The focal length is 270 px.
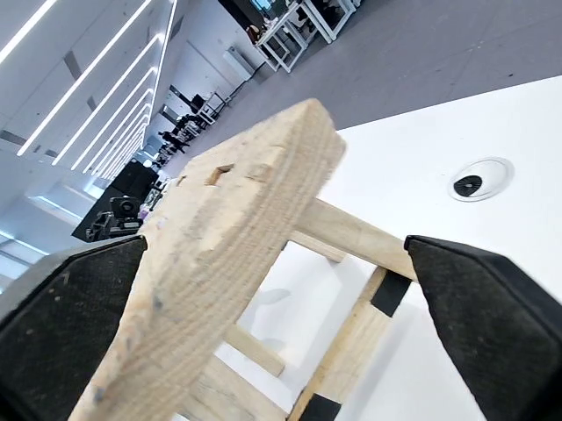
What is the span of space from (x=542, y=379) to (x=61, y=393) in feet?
0.356

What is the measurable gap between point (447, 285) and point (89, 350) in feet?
0.339

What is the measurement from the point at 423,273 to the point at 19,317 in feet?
0.352

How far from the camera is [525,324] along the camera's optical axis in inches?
2.19

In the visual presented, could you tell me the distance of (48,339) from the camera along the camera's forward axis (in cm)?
6.1

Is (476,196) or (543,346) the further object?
(476,196)

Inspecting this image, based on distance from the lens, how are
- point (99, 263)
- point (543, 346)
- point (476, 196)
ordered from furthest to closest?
1. point (476, 196)
2. point (99, 263)
3. point (543, 346)

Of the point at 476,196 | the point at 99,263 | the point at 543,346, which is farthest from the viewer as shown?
the point at 476,196

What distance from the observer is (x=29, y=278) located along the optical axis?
6.3 centimetres

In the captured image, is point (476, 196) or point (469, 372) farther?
point (476, 196)

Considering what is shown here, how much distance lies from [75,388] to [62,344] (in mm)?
14

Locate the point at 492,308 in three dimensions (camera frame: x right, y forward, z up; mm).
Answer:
(52, 64, -19)

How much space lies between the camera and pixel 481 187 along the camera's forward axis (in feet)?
0.856

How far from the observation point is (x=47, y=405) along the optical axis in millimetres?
61

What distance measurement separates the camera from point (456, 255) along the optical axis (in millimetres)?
72

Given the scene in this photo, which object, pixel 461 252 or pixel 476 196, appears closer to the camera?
pixel 461 252

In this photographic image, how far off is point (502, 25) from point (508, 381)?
1791 mm

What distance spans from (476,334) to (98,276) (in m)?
0.103

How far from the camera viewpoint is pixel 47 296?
0.198ft

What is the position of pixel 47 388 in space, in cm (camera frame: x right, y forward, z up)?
(-5.4, 6.2, -3.8)

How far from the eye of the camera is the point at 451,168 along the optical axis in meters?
0.294

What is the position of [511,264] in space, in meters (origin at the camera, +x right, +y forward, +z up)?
(0.056, 0.064, -0.009)

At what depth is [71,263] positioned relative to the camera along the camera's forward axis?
0.221ft
